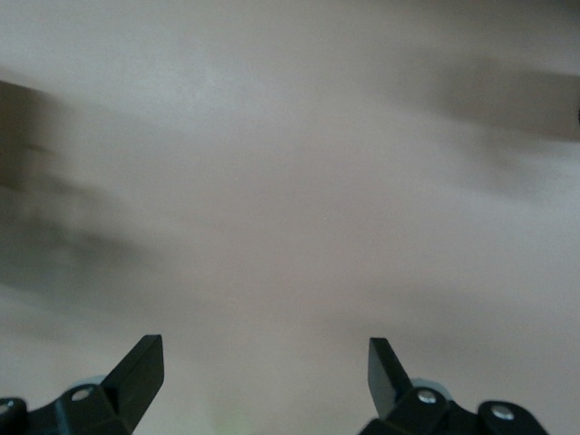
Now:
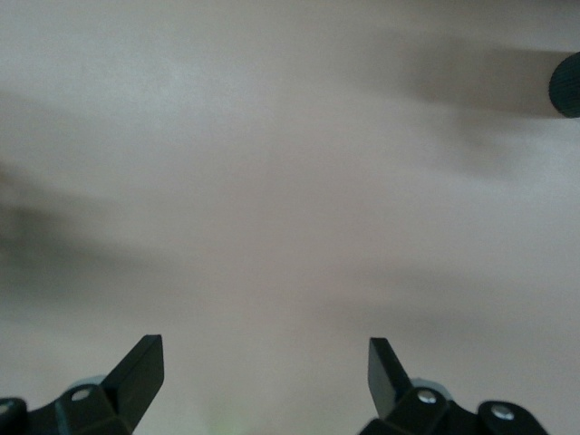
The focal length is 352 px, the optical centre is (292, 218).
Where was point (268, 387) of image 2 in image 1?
[277, 391]
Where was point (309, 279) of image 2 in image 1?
[325, 286]
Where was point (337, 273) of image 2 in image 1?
[353, 282]
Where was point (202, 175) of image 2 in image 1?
[228, 177]
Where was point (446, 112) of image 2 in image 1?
[472, 130]
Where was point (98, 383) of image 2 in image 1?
on the gripper
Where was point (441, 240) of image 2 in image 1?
[460, 257]
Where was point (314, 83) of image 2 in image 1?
[344, 95]
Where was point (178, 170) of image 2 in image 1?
[205, 171]
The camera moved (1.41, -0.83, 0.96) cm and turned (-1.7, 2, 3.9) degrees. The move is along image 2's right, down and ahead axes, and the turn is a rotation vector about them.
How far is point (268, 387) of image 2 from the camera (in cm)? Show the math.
Same point in image 1: (277, 391)
Lens distortion: small
Without the rotation = (277, 391) rotated by (1.7, -2, -3.9) degrees = (276, 379)
Shift in x = 276 − 268 = 8 px, too small to triangulate
Depth by eye ≈ 63.6 cm
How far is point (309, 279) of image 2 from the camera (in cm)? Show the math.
Same point in image 1: (325, 286)
Lens distortion: small
Without the rotation = (325, 286) rotated by (1.7, -2, -3.9) degrees = (317, 273)
Shift in x = 317 − 309 = 8 px, too small to triangulate
Depth by eye ≈ 59.9 cm
